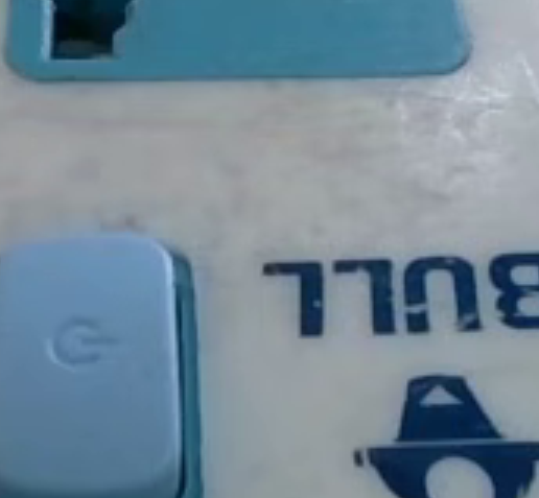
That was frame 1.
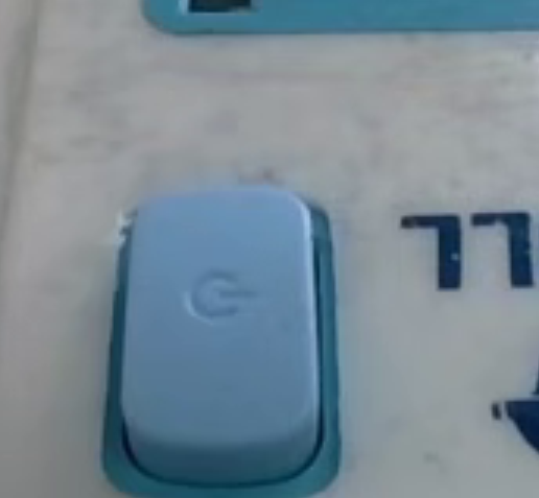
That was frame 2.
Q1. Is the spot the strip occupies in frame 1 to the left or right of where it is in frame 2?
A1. Left

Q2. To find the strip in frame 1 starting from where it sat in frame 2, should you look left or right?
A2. Left

